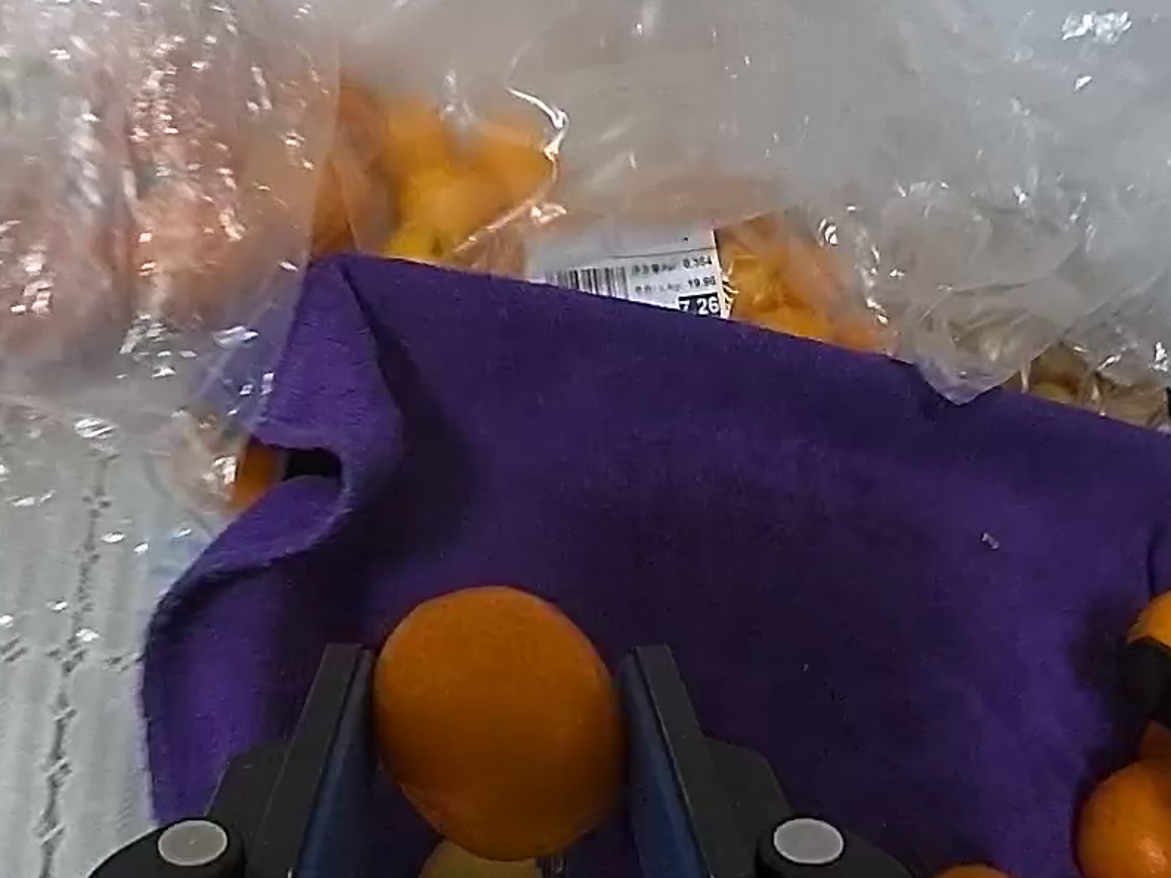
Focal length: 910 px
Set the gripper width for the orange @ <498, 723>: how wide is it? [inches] 1.2in
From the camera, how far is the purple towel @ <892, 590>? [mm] 240mm
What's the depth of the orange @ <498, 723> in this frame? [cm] 10.4cm
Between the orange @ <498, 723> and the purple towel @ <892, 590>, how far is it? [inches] 7.0in
